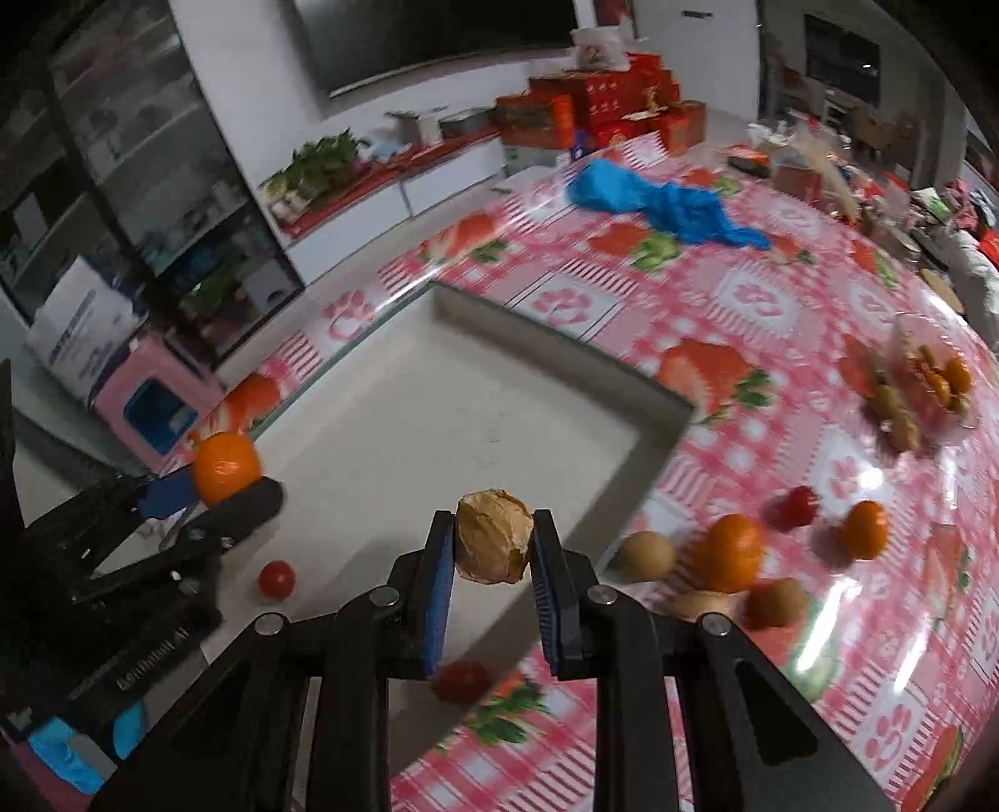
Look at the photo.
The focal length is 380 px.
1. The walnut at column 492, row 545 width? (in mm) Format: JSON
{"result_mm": 21}
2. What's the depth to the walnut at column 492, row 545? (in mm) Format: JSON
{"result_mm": 100}
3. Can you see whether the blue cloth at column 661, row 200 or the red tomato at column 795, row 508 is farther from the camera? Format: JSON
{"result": "blue cloth"}
